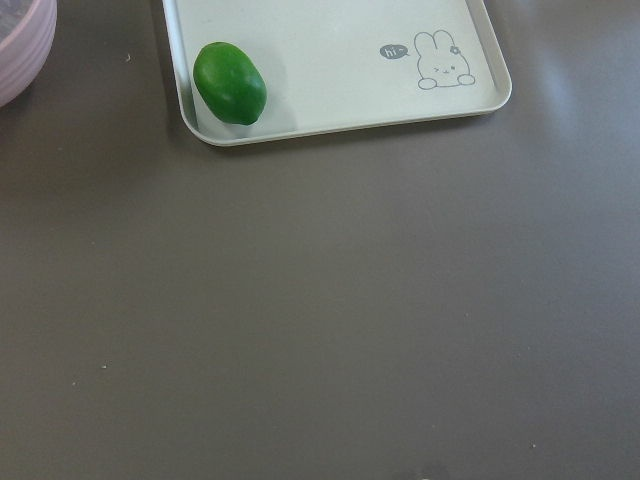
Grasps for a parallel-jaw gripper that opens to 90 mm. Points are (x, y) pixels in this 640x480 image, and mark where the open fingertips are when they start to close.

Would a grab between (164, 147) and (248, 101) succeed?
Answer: No

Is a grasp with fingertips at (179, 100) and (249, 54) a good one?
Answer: Yes

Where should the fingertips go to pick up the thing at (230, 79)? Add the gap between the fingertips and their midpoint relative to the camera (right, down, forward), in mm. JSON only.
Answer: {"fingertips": [[177, 75], [282, 111]], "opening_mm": 89, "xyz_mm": [-74, -122, 382]}

